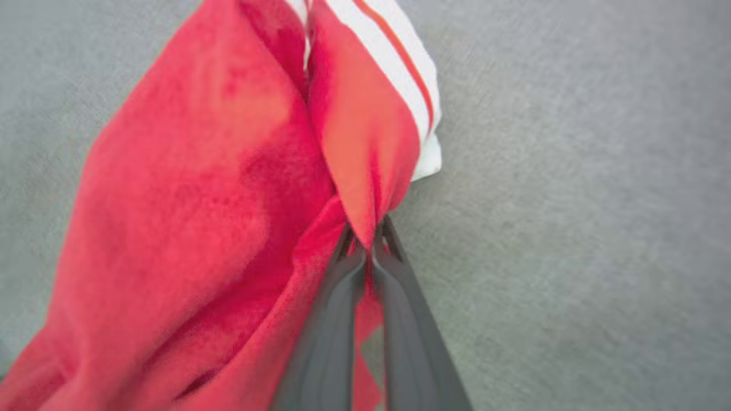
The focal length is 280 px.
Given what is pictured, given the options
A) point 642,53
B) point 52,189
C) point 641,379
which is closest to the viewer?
point 641,379

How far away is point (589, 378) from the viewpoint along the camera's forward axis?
11.6 centimetres

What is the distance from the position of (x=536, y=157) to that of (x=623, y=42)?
3.57 inches

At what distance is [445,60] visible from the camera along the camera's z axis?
15.6cm

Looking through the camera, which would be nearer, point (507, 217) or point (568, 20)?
point (507, 217)

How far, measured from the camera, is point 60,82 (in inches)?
7.90

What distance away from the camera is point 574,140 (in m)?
0.138

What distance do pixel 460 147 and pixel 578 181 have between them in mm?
58

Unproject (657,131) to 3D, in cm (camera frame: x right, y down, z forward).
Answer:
(14.9, -3.6, 13.4)

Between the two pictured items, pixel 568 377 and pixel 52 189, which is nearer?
pixel 568 377

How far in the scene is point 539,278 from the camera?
0.127 m

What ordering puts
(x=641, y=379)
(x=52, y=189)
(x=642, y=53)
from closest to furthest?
(x=641, y=379)
(x=642, y=53)
(x=52, y=189)

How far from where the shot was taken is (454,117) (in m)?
0.148

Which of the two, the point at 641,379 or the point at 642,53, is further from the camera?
the point at 642,53

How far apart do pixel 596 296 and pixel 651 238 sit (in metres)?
0.038

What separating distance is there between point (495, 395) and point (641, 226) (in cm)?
10.4

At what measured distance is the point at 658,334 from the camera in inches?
4.53

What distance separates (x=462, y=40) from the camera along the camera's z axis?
0.158 meters

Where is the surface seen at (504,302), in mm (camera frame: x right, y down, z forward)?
(65, 46, 127)

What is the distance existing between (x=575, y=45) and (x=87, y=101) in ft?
1.051

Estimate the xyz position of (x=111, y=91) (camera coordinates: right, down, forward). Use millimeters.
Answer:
(-177, -78, 188)

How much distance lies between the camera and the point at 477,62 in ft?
0.504

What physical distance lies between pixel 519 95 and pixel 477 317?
0.380 feet
